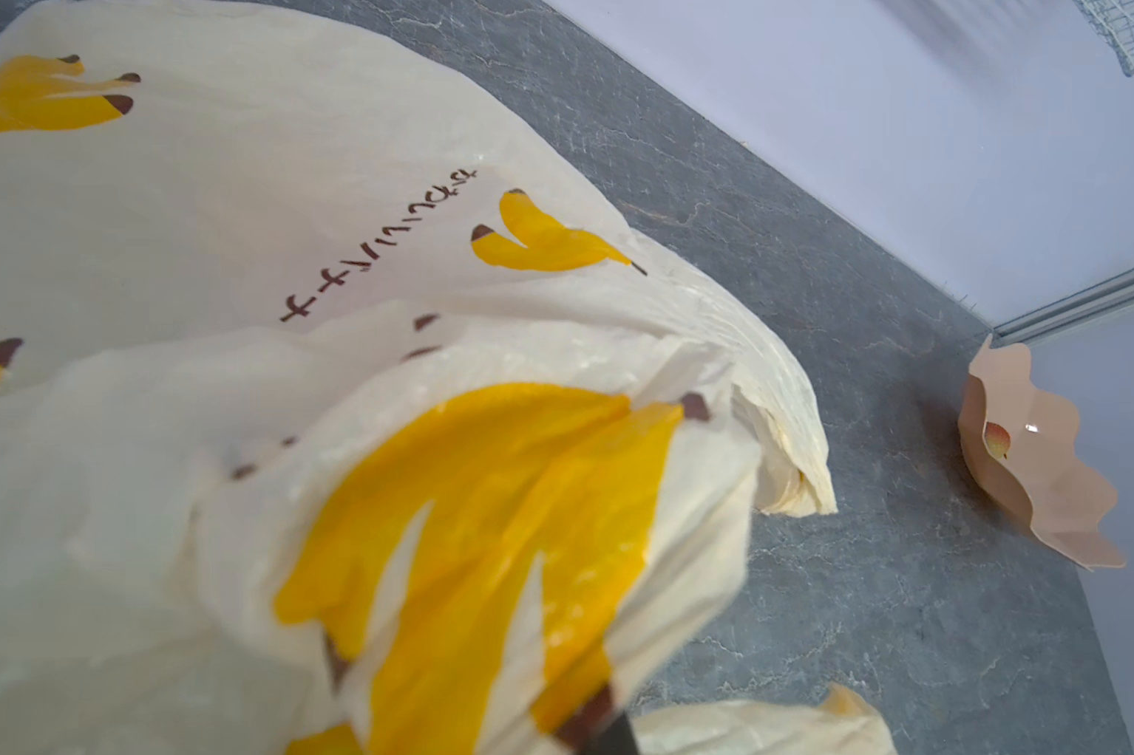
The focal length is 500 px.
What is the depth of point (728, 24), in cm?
52.1
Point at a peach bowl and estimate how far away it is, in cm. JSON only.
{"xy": [1051, 493], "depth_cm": 59.7}
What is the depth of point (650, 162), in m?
0.49
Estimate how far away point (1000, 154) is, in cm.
58.8
